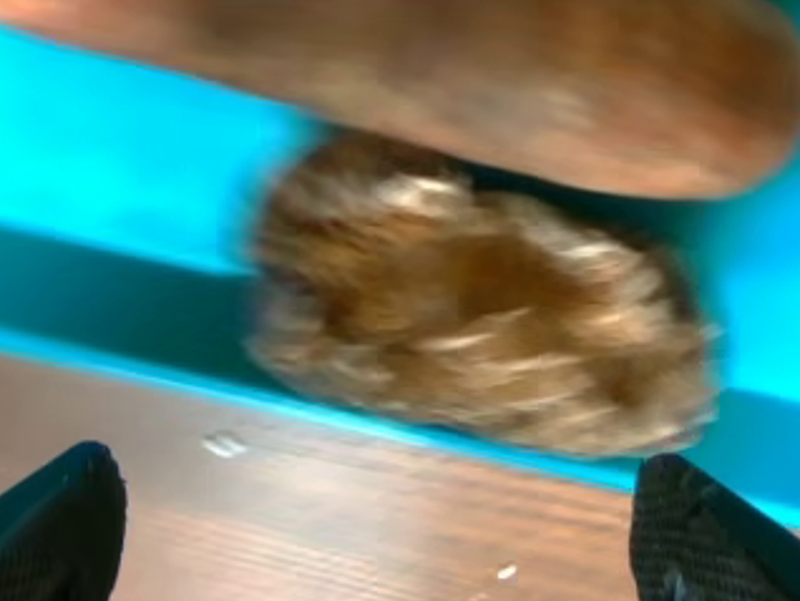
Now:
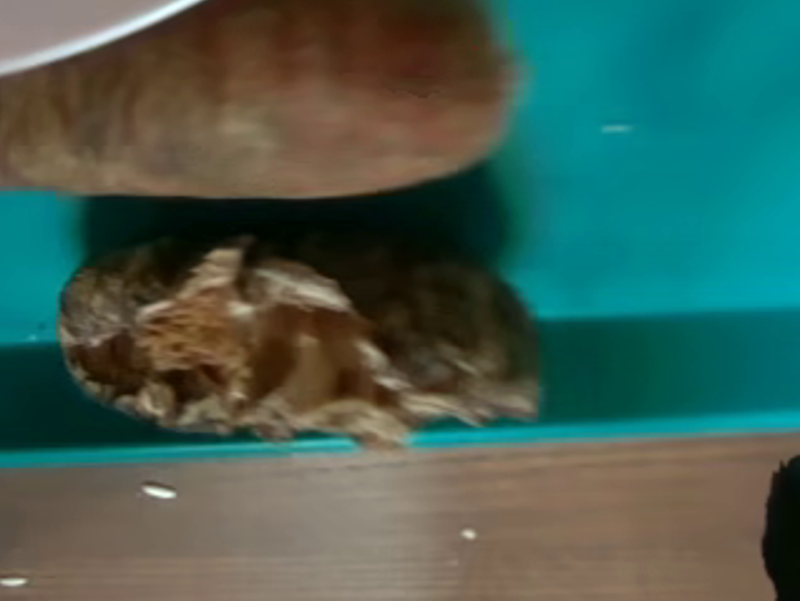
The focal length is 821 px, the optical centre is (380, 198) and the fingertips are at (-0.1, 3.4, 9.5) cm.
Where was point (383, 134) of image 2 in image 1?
[693, 141]
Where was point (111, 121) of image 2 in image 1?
[440, 59]
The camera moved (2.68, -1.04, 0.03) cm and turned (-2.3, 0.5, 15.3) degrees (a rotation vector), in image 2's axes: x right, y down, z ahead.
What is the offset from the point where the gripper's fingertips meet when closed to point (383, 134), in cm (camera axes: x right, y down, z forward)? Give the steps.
Match in image 1: (693, 141)
Lens distortion: small
With the camera's turn undone = (693, 141) rotated by (2.3, -0.5, -15.3) degrees = (656, 28)
Shift in x = 656 − 383 = 273 px
Pixels from centre = 656 − 380 = 276 px
Depth = (focal length × move right − pixels from centre × move ahead) / shift = (821 × 2.68 − 276 × 0.03) / 273 = (2200.28 − 8.28) / 273 = 2192 / 273 = 8.0 cm
Right of the camera = (x − centre x) × depth / focal length = (383 − 380) × 8.0 / 821 = 0.0 cm
Down from the camera = (y − centre y) × depth / focal length = (134 − 198) × 8.0 / 821 = -0.6 cm
From the fingertips = (right, down, depth) − fingertips = (0.0, -0.6, 8.0) − (-0.1, 3.4, 9.5) = (0.1, -4.0, -1.5) cm
Between the fingers? no
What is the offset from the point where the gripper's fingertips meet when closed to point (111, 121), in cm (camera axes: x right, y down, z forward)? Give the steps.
Match in image 1: (440, 59)
Lens distortion: small
With the camera's turn undone = (440, 59) rotated by (2.3, -0.5, -15.3) degrees = (390, 15)
Shift in x = 390 − 111 = 279 px
Pixels from centre = 390 − 380 = 10 px
Depth = (focal length × move right − pixels from centre × move ahead) / shift = (821 × 2.68 − 10 × 0.03) / 279 = (2200.28 − 0.3) / 279 = 2199.98 / 279 = 7.9 cm
Right of the camera = (x − centre x) × depth / focal length = (111 − 380) × 7.9 / 821 = -2.6 cm
Down from the camera = (y − centre y) × depth / focal length = (121 − 198) × 7.9 / 821 = -0.7 cm
From the fingertips = (right, down, depth) − fingertips = (-2.6, -0.7, 7.9) − (-0.1, 3.4, 9.5) = (-2.5, -4.1, -1.6) cm
Between the fingers? no
